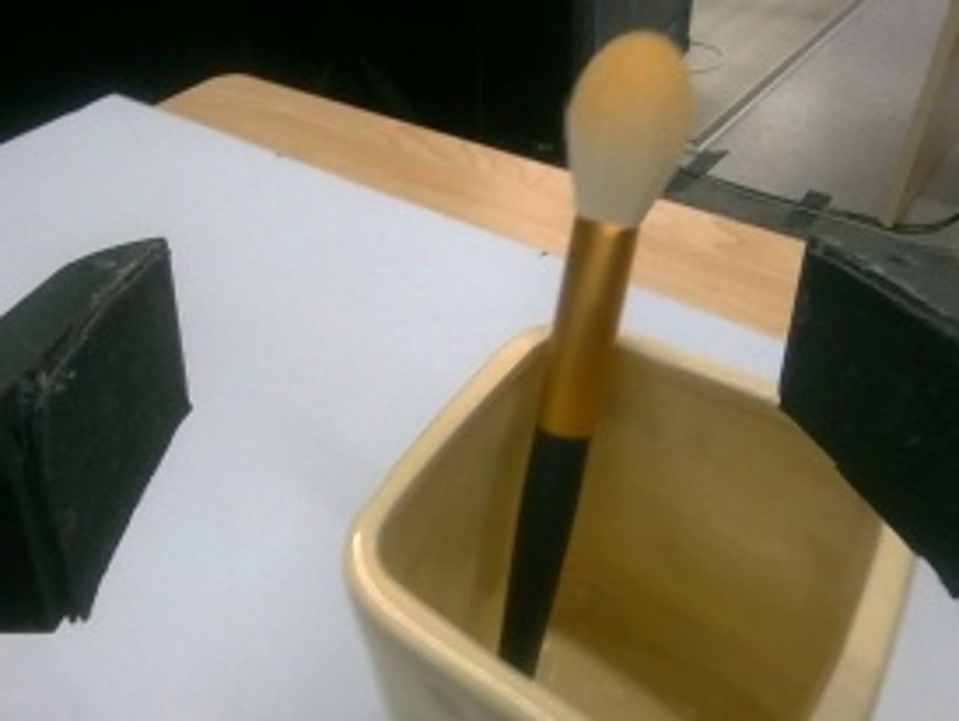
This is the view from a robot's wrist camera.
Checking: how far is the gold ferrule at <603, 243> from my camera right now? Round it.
Looking through the camera, the gold ferrule at <603, 243> is about 15 cm away.

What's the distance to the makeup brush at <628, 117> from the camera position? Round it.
Along the camera's viewing axis, the makeup brush at <628, 117> is 14 cm out.

